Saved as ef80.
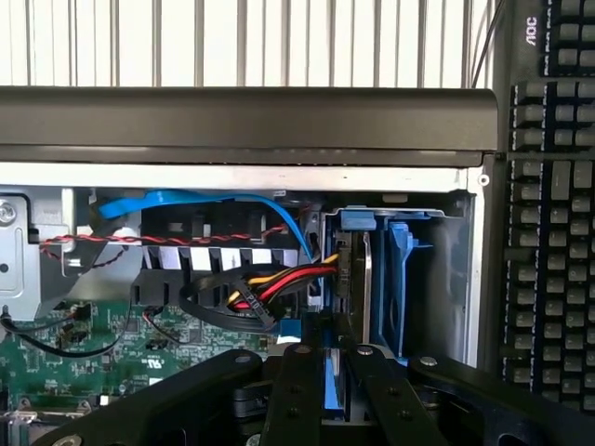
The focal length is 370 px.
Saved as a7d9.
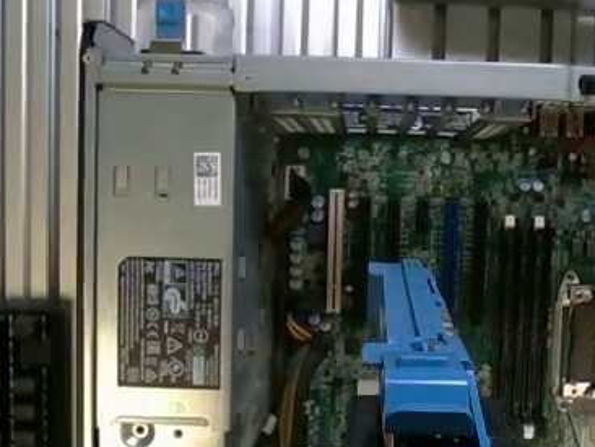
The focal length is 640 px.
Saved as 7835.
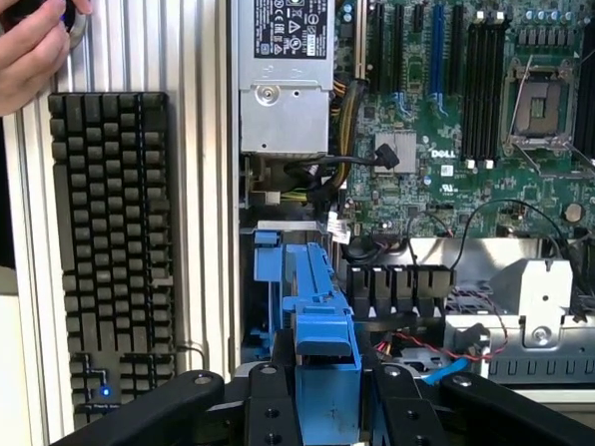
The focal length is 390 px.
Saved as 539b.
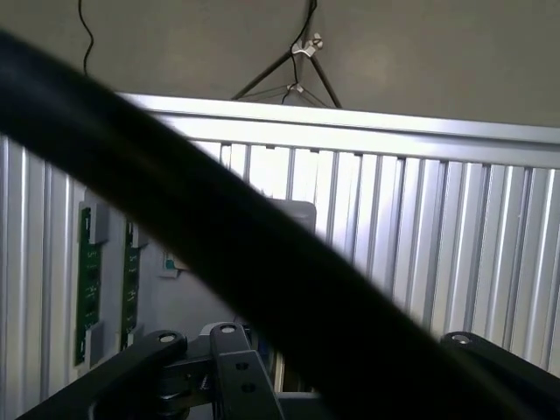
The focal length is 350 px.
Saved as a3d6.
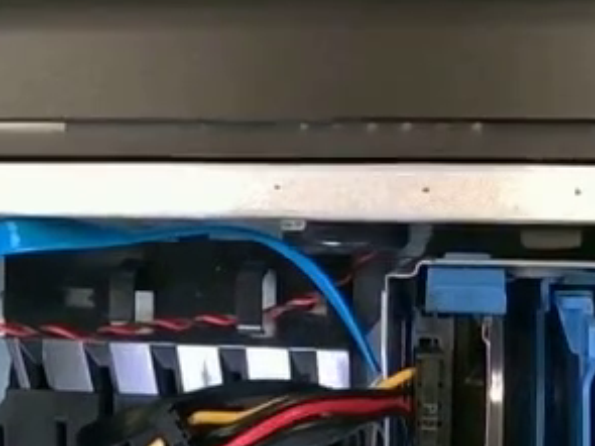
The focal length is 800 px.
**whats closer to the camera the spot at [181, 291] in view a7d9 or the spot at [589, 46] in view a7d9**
The spot at [181, 291] in view a7d9

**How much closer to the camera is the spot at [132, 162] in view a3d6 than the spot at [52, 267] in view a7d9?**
0.341 m

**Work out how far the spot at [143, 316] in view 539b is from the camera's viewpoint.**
0.311 m

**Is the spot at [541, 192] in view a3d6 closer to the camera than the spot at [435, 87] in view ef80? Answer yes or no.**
Yes

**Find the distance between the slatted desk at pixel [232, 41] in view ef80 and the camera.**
0.337 m

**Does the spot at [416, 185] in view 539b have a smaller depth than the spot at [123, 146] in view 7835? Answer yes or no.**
Yes

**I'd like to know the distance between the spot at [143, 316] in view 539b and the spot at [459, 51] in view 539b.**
1.319 m

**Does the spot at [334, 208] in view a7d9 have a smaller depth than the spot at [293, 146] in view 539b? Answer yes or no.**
No

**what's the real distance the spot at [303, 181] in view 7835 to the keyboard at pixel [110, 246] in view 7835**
0.225 m

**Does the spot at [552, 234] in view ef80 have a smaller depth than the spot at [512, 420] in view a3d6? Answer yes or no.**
No

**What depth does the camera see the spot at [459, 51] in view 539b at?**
1.178 m

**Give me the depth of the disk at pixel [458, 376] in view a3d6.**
0.167 m

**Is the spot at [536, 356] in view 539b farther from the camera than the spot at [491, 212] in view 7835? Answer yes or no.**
No

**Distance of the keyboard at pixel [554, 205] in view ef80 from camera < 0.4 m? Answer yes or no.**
Yes

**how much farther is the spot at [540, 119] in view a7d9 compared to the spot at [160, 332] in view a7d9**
0.105 m

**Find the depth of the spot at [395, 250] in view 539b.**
0.321 m

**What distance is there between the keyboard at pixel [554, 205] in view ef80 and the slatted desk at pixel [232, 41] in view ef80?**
0.313 m

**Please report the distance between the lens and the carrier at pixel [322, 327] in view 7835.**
0.120 m

